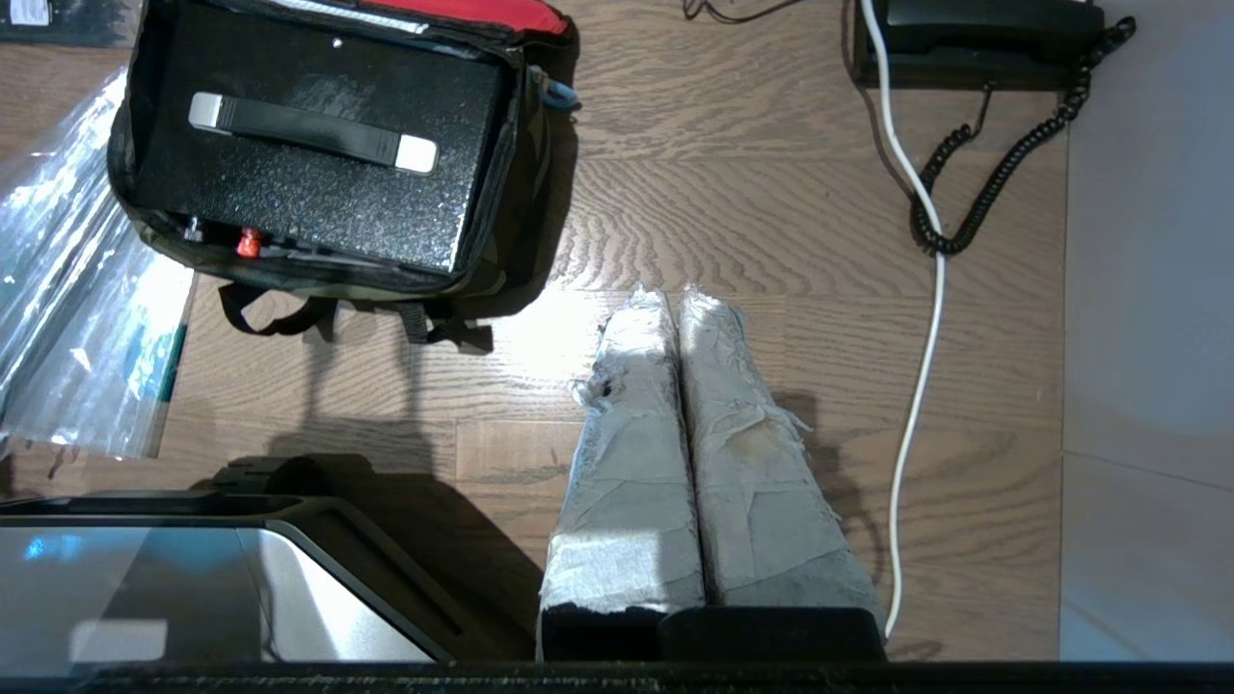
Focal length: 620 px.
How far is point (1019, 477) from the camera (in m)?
0.617
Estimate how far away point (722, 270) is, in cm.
63.2
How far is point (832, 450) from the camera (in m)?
0.623
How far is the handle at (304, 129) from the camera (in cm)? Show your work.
True size: about 19.8 cm
Endpoints: (190, 107), (436, 156)
Size in pixels = sqrt((436 - 190)^2 + (156 - 107)^2) = 251 px
Depth = focal length * true size / size in pixels = 620 * 19.8 / 251 = 48.9 cm
